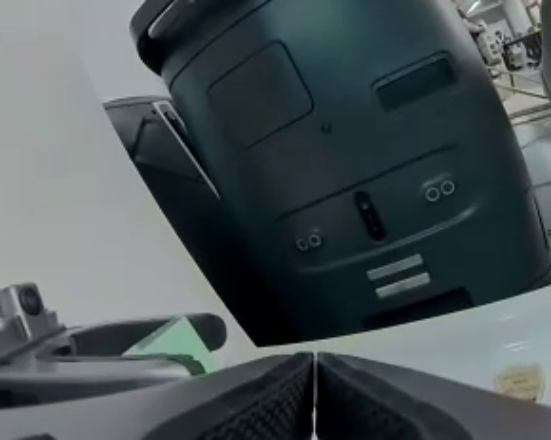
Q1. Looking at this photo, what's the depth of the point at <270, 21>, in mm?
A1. 373 millimeters.

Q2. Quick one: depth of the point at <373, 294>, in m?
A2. 0.482 meters.

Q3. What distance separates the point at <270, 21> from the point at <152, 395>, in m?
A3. 0.456 meters.

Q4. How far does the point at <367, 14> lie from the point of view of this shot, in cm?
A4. 33.0 centimeters.

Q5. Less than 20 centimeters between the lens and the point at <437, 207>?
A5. No.

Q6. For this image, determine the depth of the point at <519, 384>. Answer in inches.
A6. 6.0 inches.

